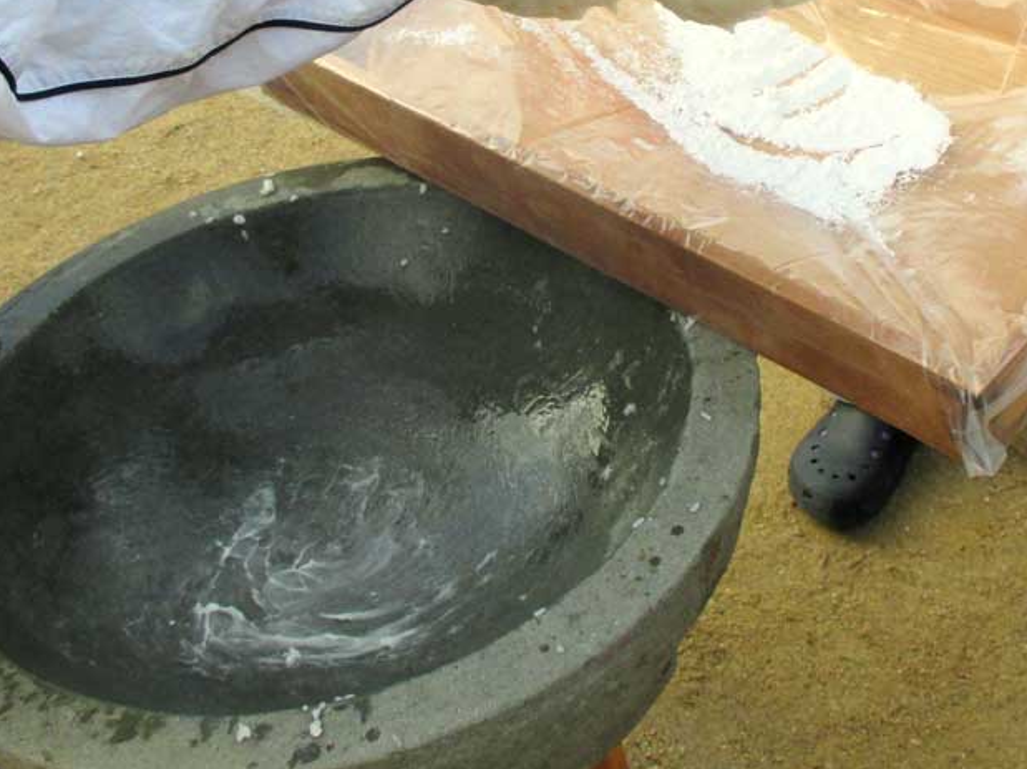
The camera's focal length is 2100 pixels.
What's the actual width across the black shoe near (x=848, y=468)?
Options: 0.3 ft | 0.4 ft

0.4 ft

